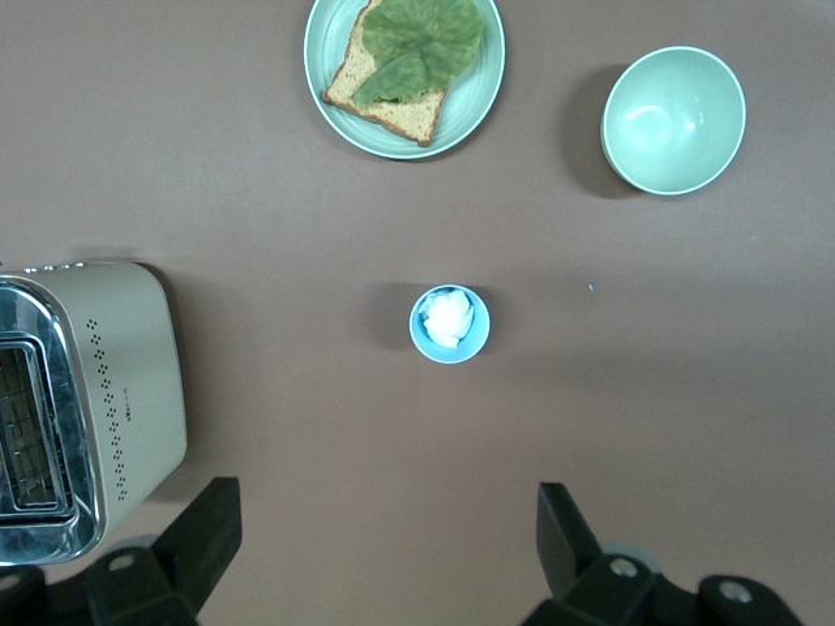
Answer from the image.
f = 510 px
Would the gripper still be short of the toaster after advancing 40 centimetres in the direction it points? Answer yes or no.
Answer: no
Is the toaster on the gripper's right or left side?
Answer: left
